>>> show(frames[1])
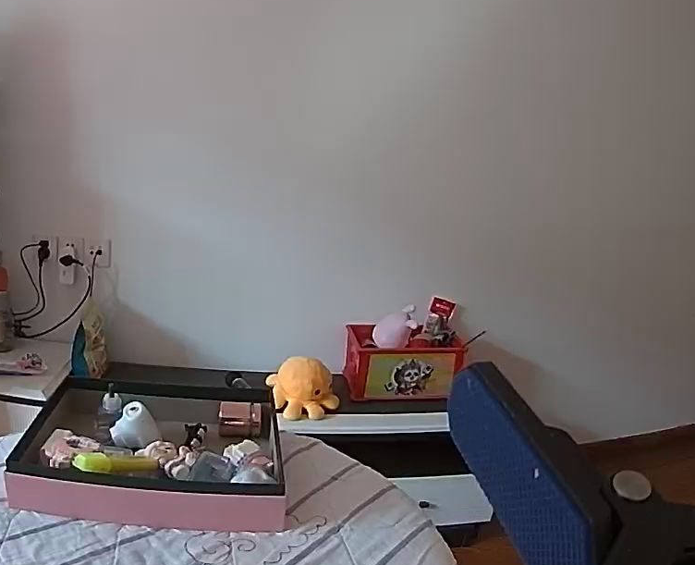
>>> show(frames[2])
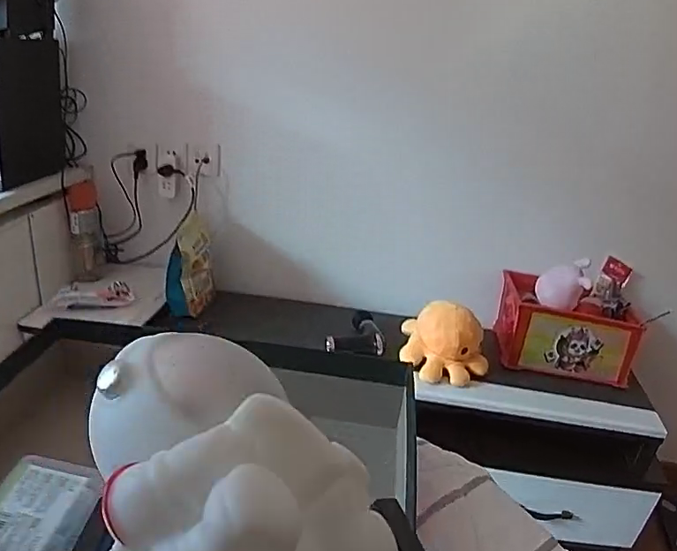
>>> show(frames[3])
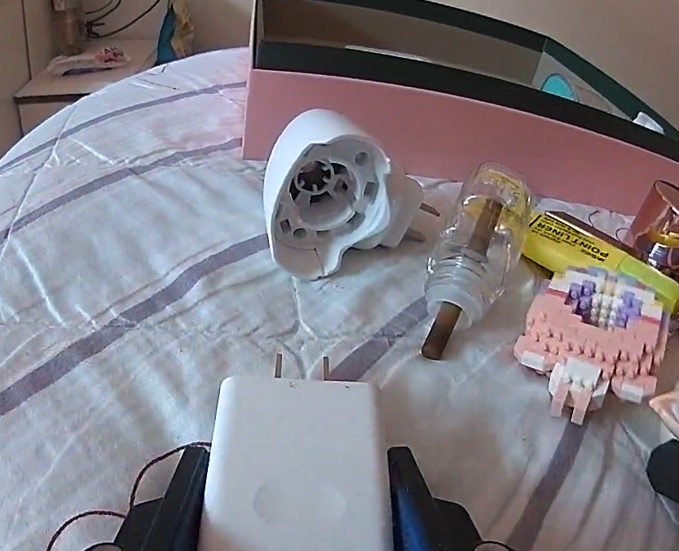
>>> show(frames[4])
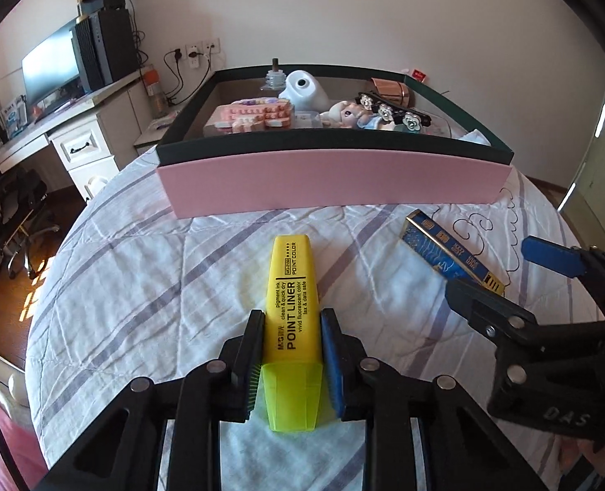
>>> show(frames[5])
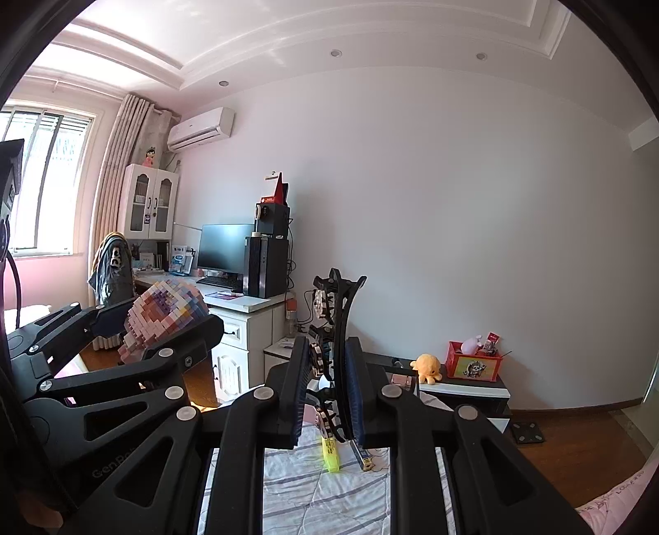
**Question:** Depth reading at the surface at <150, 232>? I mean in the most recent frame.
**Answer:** 1.97 m

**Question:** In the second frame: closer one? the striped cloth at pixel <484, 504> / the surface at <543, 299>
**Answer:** the striped cloth at pixel <484, 504>

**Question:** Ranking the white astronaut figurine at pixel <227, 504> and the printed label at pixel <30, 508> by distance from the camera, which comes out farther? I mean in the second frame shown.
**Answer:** the printed label

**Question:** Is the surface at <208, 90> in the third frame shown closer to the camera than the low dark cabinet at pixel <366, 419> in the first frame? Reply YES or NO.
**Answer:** YES

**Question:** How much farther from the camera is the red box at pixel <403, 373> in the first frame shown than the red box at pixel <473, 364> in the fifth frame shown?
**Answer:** 0.36 m

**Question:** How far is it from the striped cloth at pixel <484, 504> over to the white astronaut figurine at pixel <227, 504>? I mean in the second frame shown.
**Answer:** 0.29 m

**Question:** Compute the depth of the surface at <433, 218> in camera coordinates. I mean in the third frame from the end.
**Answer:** 0.22 m

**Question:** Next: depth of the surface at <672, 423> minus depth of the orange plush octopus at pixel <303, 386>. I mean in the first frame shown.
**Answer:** 0.64 m

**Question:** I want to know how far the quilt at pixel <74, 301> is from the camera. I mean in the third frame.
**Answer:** 0.14 m

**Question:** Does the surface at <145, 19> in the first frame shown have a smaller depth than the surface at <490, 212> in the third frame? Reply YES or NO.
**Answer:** NO

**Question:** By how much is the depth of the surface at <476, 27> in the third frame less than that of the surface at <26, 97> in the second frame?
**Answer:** 0.66 m

